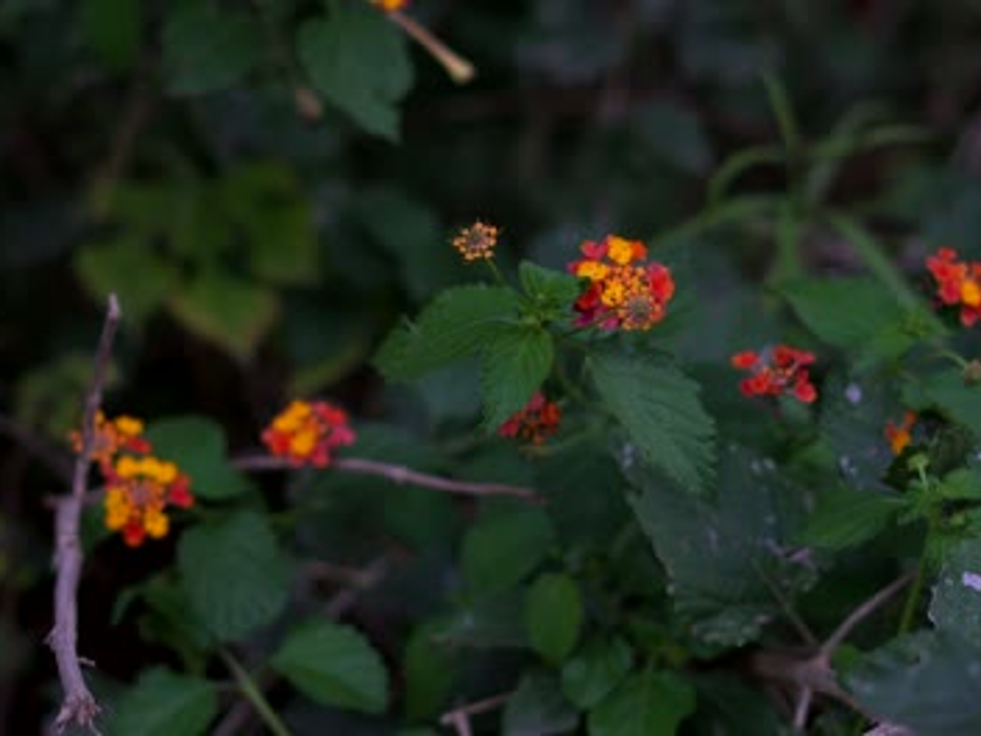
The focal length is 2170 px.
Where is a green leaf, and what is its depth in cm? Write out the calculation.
Pixel: (728, 547)
Opposite edges: (725, 450), (737, 645)
Size in pixels = sqrt((737 - 725)^2 + (645 - 450)^2) = 195 px
Real size: about 5.5 cm
Depth = focal length * real size / size in pixels = 2170 * 5.5 / 195 = 61.2 cm
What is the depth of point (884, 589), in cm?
60.9
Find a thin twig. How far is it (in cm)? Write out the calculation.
Pixel: (391, 475)
Opposite edges: (232, 458), (539, 494)
Size in pixels = sqrt((539 - 232)^2 + (494 - 458)^2) = 309 px
Real size: about 9.5 cm
Depth = focal length * real size / size in pixels = 2170 * 9.5 / 309 = 66.7 cm
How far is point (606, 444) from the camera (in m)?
0.632
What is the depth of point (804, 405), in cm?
63.8
